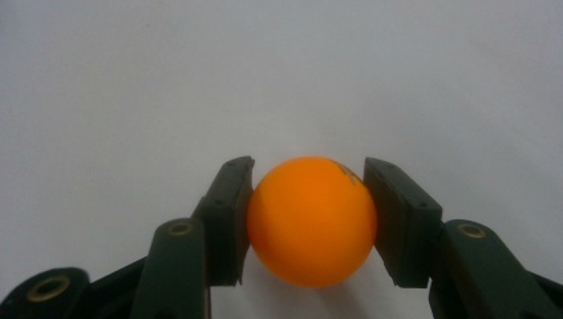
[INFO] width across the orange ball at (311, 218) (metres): 0.04
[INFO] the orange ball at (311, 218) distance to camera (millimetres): 74
